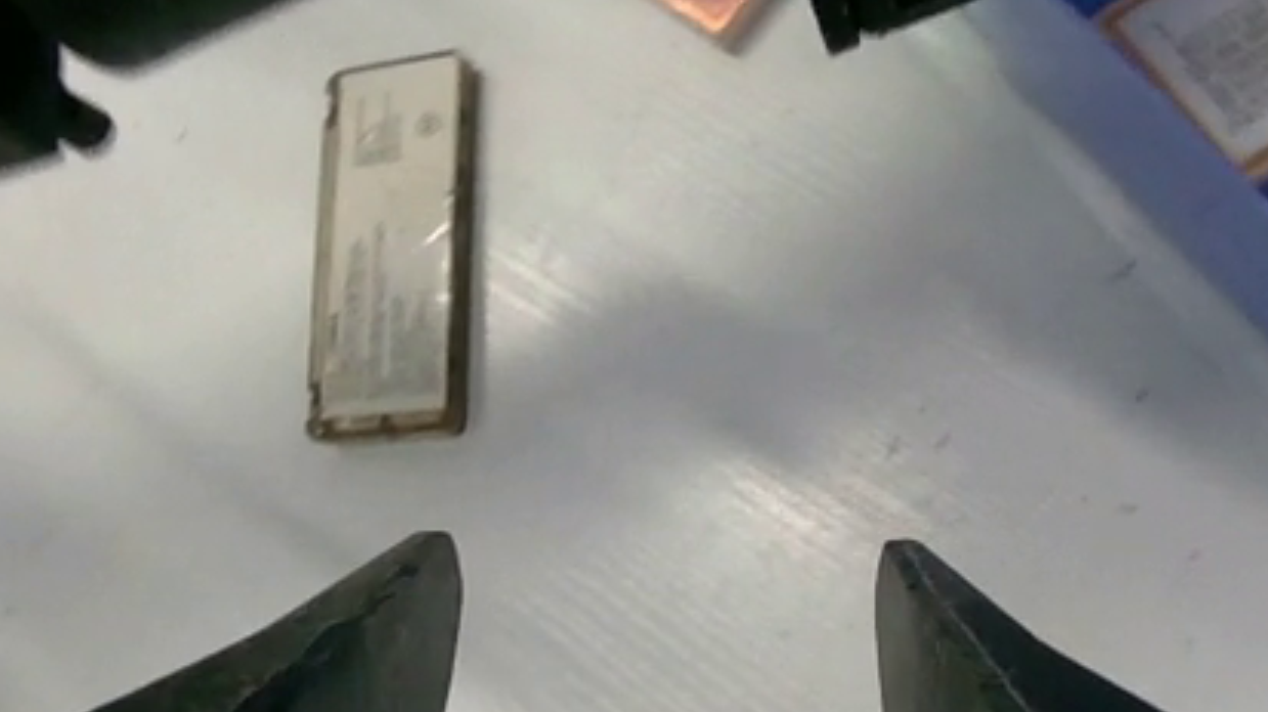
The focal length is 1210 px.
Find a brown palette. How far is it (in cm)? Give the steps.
Pixel: (388, 237)
Opposite edges: (385, 434), (402, 60)
Size in the image = sqrt((402 - 385)**2 + (434 - 60)**2) = 374 px
Physical size ~ 12.8 cm
Depth = focal length * physical size / size in the image = 1210 * 12.8 / 374 = 41.4 cm
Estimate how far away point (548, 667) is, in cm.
35.4
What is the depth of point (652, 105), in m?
0.383
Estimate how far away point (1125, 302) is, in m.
0.327
